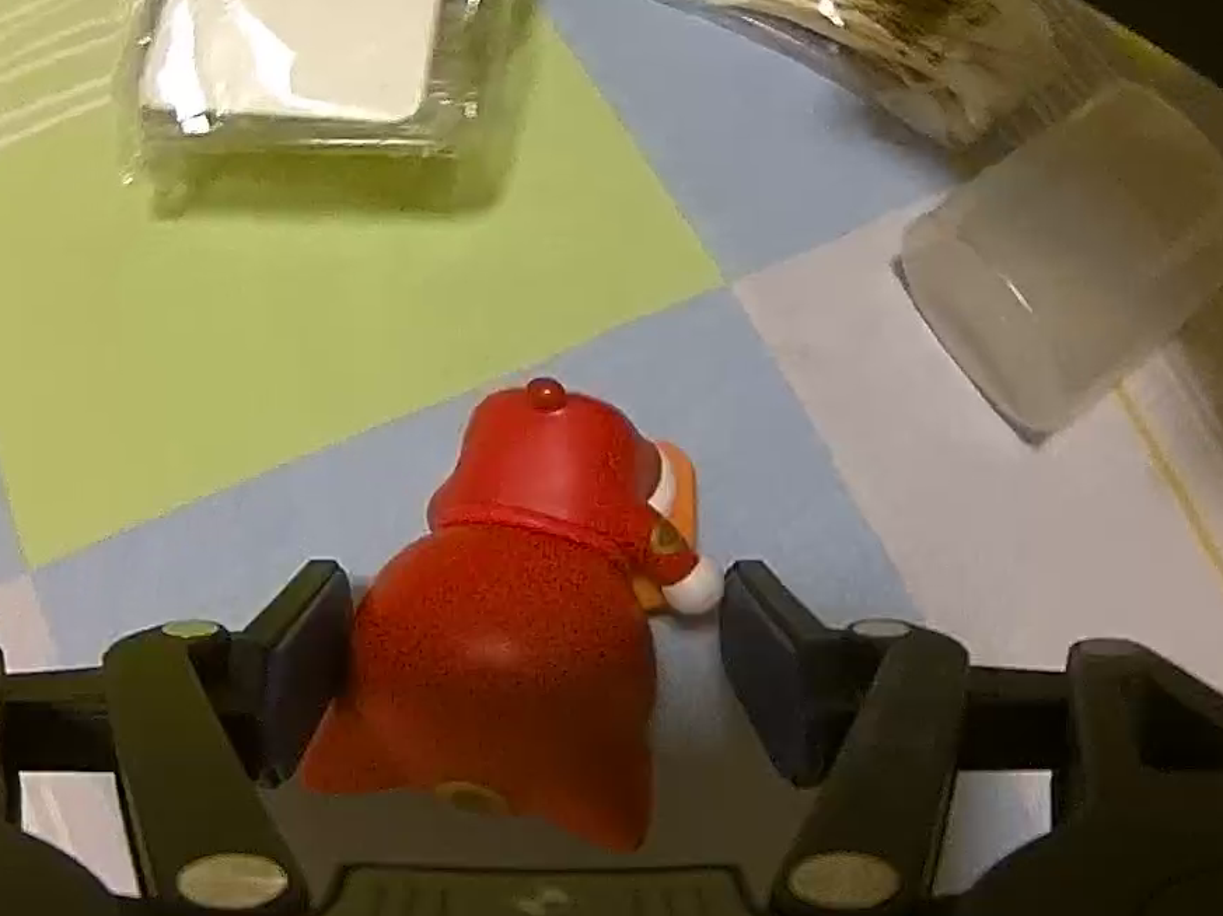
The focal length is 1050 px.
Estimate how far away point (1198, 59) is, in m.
0.13
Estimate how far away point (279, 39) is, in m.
0.19
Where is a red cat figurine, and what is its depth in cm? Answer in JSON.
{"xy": [500, 646], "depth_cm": 12.9}
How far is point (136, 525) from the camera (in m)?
0.18
